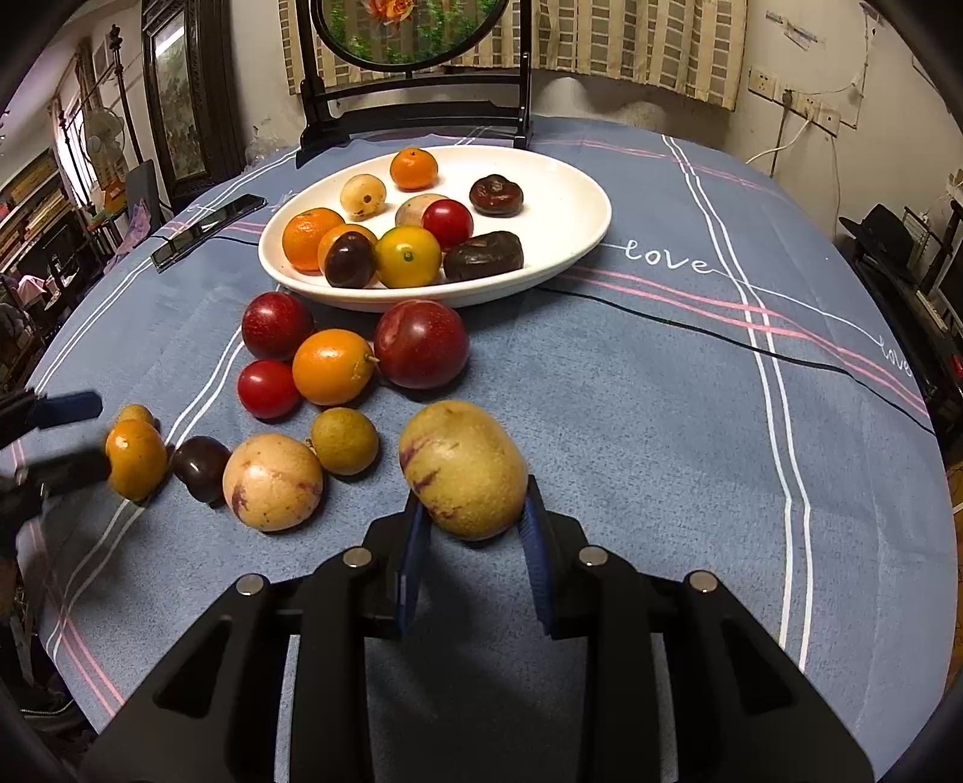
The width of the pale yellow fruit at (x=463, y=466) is 3.1 cm.
